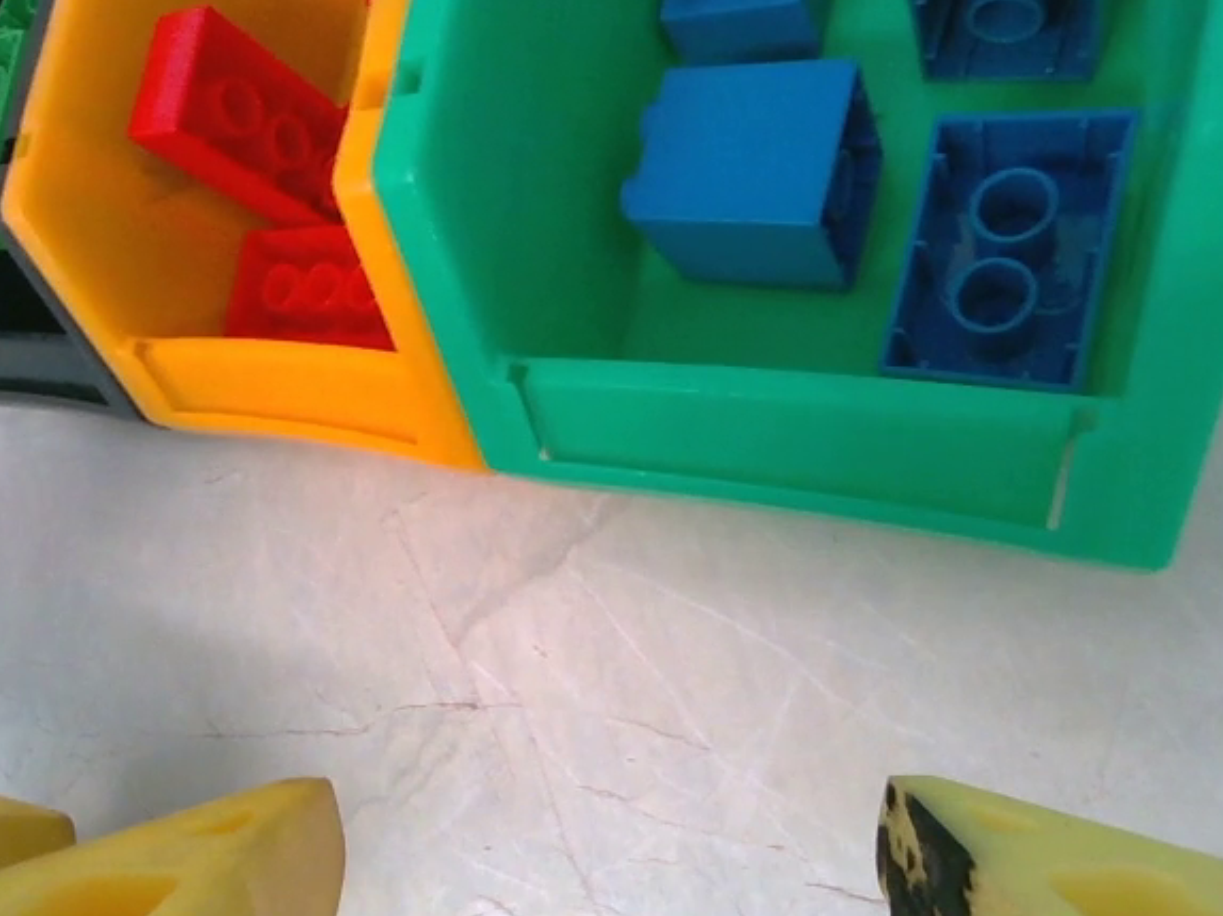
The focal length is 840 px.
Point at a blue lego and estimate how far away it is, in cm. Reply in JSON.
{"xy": [755, 184], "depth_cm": 15.2}
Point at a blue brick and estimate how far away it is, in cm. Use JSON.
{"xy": [712, 24], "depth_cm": 17.9}
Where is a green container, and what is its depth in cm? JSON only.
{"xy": [601, 369], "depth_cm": 14.8}
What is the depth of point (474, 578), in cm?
21.3
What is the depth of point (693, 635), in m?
0.182
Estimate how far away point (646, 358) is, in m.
0.192
